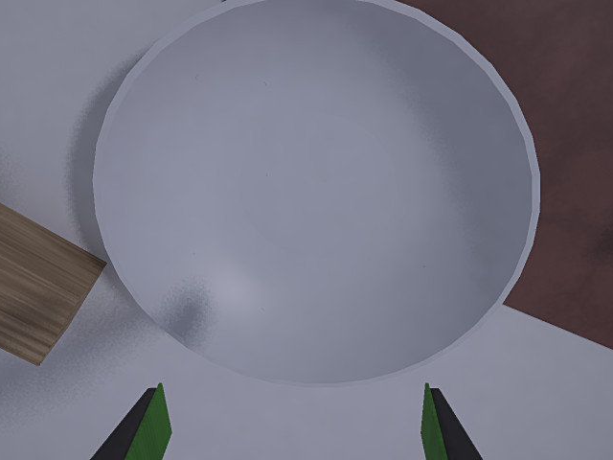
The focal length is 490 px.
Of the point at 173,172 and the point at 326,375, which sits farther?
the point at 326,375

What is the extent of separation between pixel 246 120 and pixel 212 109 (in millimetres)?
16

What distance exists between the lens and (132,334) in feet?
0.98

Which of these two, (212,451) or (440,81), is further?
(212,451)

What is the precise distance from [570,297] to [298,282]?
0.15 m

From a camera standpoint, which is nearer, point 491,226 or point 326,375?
point 491,226

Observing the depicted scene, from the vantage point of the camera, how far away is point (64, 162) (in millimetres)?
246

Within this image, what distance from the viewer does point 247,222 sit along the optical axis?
0.815ft

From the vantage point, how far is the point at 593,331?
0.27m

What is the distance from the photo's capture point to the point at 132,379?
316 millimetres

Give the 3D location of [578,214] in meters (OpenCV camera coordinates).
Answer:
(0.134, -0.008, 0.239)

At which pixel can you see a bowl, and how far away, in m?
(316, 189), 0.237 m

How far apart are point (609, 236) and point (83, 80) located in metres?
0.26

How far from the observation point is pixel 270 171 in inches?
9.22

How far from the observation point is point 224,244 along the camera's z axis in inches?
9.88

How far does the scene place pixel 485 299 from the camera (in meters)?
0.22

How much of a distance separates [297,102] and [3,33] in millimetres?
132

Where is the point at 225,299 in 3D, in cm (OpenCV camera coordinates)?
(-4.2, 3.6, 25.3)
